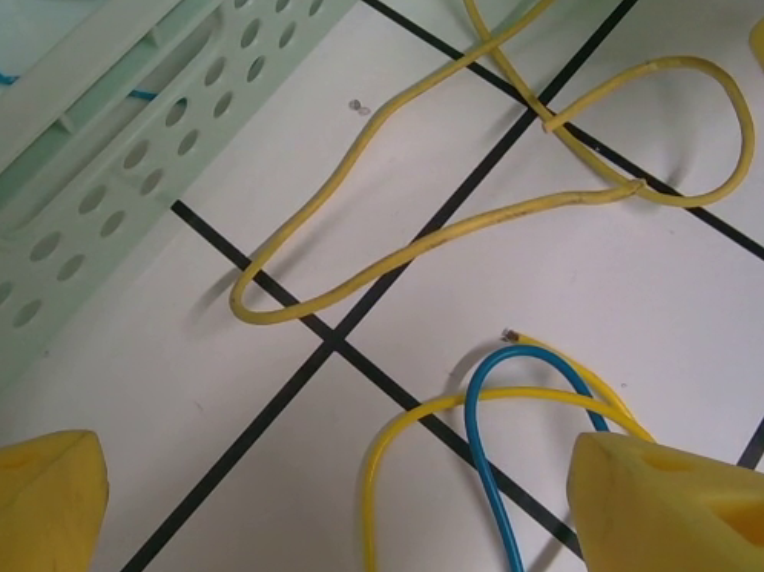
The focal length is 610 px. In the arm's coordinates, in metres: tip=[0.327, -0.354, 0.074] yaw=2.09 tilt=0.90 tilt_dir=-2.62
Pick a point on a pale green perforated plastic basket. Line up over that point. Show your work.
Pale green perforated plastic basket: pixel (148, 131)
Where the gripper would land: (336, 483)
Gap right in the picture ≈ -0.044 m
Gap up in the picture ≈ 0.075 m
Picture right, in the arm's axes = (cos(yaw), sin(yaw)) = (cos(2.09), sin(2.09)) = (-0.496, 0.868)
Picture up, in the arm's axes = (-sin(yaw), cos(yaw)) = (-0.868, -0.496)
Move = gap right × picture right + gap up × picture up = -0.044 × (-0.496, 0.868) + 0.075 × (-0.868, -0.496) = (-0.043, -0.075) m
New position = tip + move = (0.327, -0.354) + (-0.043, -0.075) = (0.284, -0.429) m
Distance to move = √((-0.043)² + (-0.075)²) = 0.086 m
Already lined up (within 0.02 m)? 0.086 ≥ 0.02, so no
